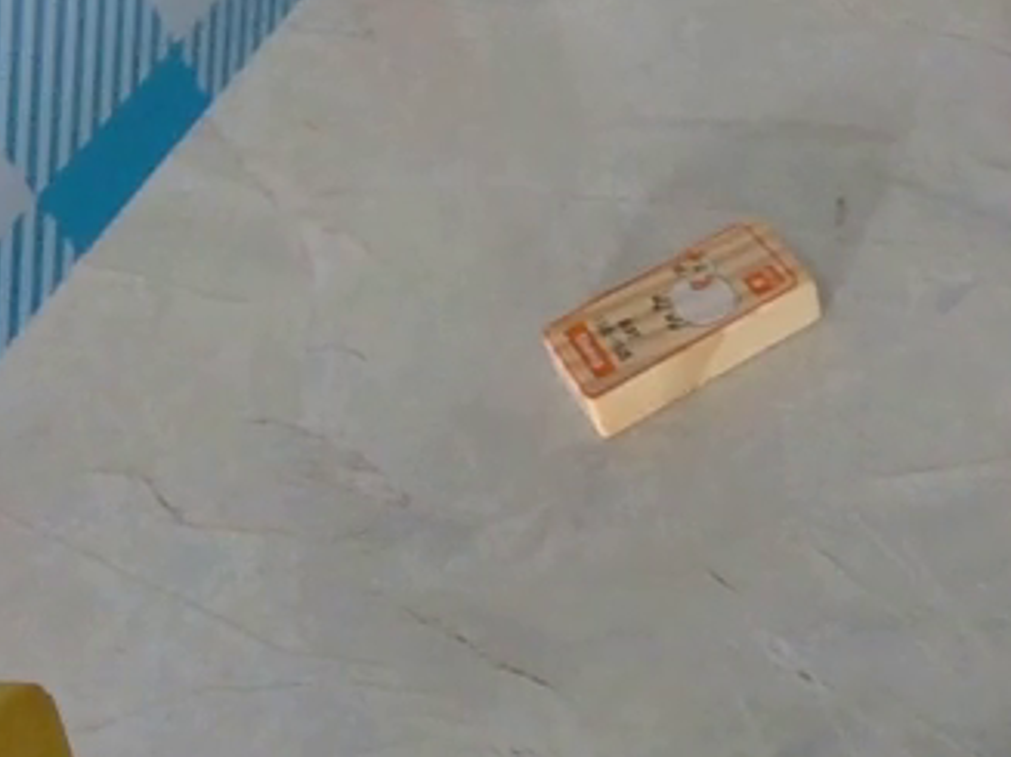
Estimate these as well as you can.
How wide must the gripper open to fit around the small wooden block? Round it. Just about 0.03 meters.
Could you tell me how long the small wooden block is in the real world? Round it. Around 0.06 meters long.
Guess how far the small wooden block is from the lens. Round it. About 0.28 meters from the camera.
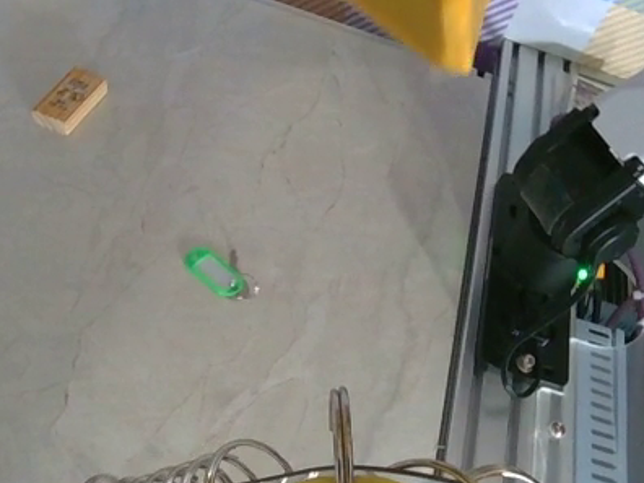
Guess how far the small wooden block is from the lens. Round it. About 0.51 meters from the camera.
